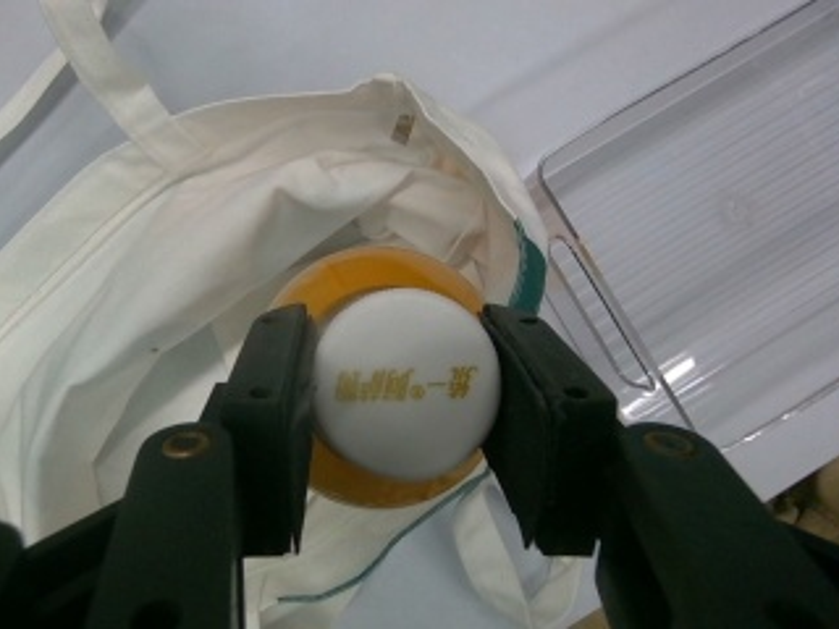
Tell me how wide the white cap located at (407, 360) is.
2.9 cm
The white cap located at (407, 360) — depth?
9.1 cm
